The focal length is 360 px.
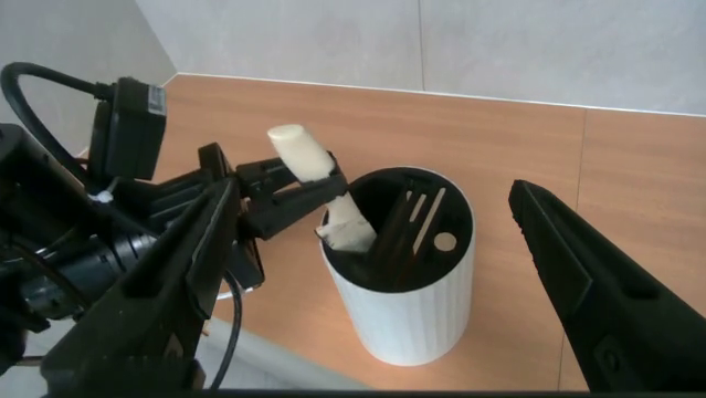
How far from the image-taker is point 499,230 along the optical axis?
564 mm

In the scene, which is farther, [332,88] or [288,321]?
[332,88]

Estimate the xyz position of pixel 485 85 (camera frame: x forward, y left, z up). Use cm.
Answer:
(72.1, -26.5, 22.7)

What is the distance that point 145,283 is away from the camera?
80mm

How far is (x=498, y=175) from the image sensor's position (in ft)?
2.114

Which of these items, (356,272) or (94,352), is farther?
(356,272)

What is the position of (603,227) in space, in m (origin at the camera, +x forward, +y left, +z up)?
(0.538, -0.375, -0.042)

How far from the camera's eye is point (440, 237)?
344 mm

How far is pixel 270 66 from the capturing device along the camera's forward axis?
0.932 meters

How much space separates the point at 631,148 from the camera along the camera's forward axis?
61.0 centimetres

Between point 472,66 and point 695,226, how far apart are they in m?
0.435

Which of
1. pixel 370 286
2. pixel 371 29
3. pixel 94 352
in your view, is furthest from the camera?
pixel 371 29

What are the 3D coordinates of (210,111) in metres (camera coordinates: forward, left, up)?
(0.961, 0.382, 0.236)

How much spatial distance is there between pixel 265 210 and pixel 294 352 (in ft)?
0.979

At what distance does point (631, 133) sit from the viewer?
62.9cm

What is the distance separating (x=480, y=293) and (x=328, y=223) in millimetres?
277

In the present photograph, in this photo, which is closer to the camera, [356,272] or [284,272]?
[356,272]

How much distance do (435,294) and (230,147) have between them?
0.679m

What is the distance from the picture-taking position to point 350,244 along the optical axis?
35.0 centimetres

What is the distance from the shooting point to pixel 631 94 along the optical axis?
62.2 cm

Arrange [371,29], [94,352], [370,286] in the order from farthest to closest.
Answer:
[371,29] > [370,286] > [94,352]

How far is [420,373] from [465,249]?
0.204 meters

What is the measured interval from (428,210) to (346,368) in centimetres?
25.1
